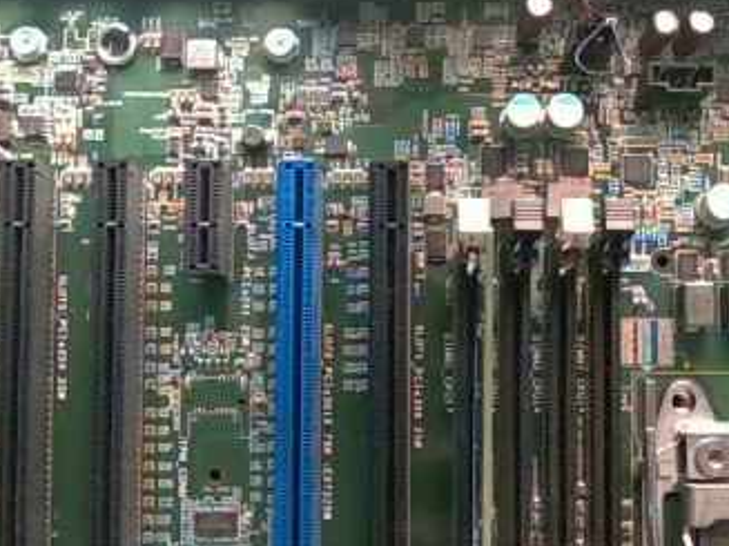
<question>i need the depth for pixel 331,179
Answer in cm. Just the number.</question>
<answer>21.0</answer>
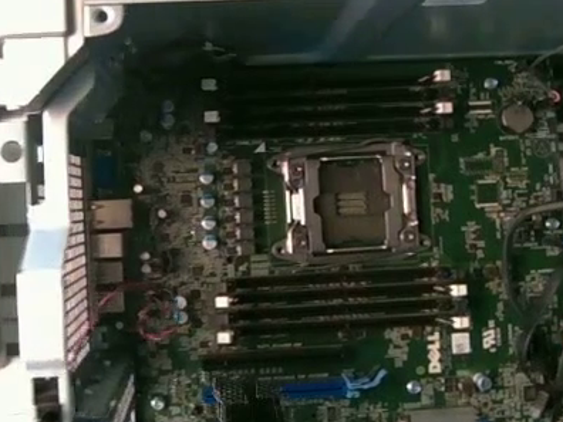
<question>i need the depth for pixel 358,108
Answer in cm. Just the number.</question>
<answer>36.8</answer>
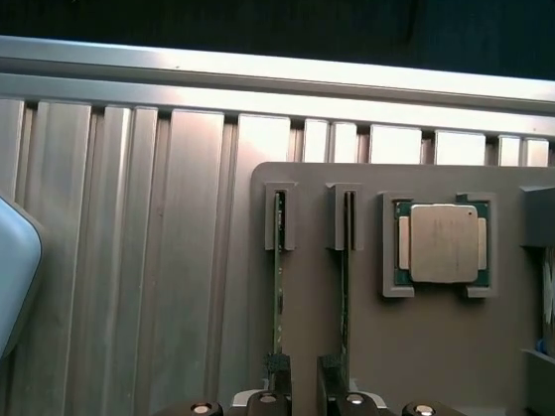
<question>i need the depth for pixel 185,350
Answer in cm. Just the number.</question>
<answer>22.7</answer>
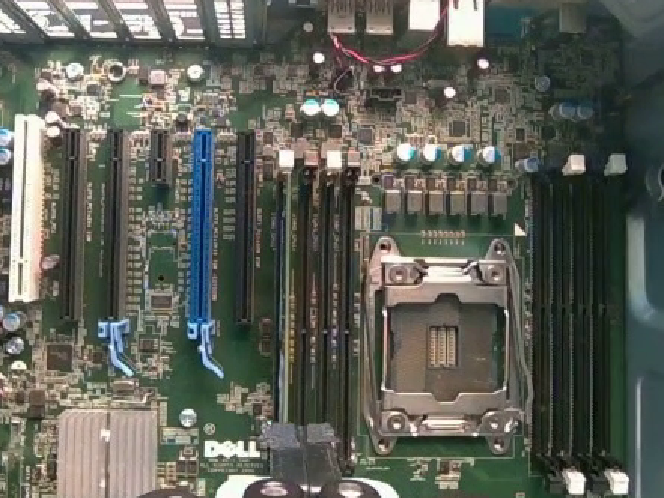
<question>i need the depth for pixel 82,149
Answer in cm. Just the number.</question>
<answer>26.9</answer>
